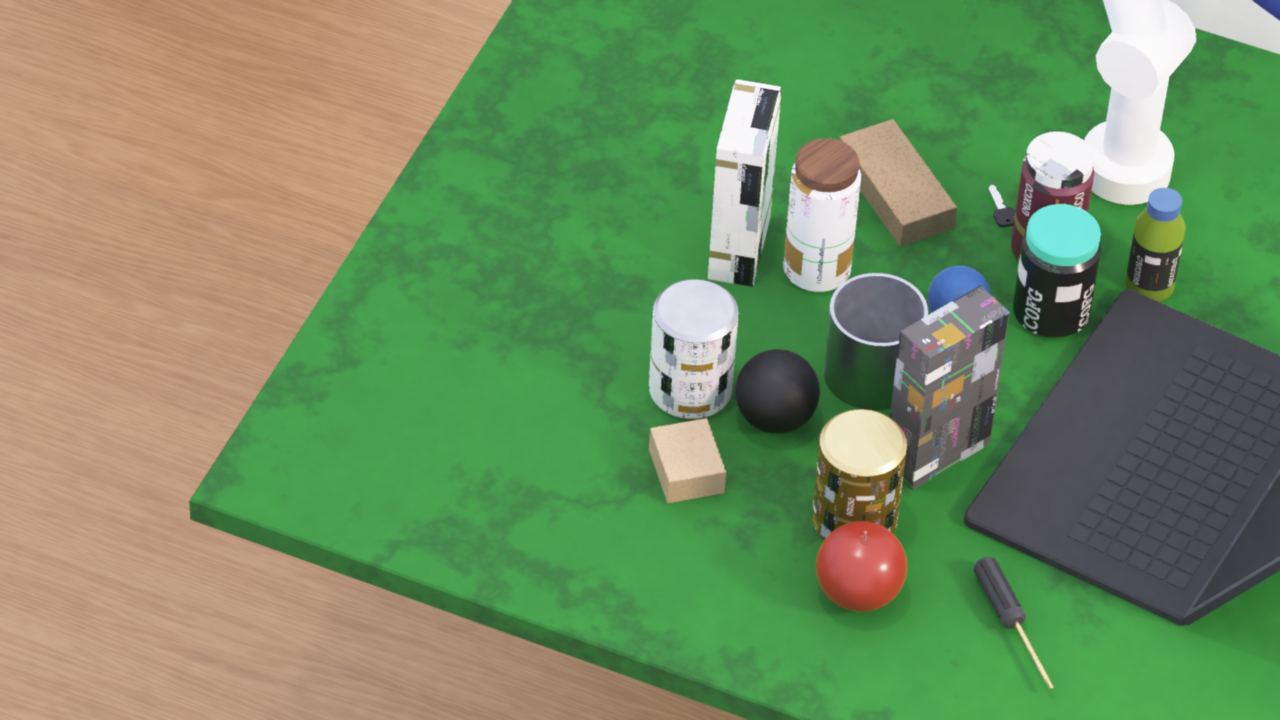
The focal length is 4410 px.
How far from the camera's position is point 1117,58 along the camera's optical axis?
397.7 centimetres

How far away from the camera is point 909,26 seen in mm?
4244

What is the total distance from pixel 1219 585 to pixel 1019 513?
7.64 inches

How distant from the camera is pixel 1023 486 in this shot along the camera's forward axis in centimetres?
385.0

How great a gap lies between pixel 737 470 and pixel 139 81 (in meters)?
1.552

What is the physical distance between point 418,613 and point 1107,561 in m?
1.098

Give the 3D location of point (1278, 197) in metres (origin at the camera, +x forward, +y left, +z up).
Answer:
(4.110, -0.594, 0.151)

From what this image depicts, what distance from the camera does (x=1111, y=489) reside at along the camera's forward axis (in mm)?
3850

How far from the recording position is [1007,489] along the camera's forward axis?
3.847m

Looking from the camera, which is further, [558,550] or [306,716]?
[306,716]

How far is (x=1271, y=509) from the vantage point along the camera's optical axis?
3.788 m

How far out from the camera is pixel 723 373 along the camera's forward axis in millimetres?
3868

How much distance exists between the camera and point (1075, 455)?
3.875 m

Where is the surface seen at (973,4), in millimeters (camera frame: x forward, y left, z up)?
(4267, -322, 344)

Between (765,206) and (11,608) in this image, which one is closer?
(765,206)

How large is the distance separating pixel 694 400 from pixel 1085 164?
41.6cm
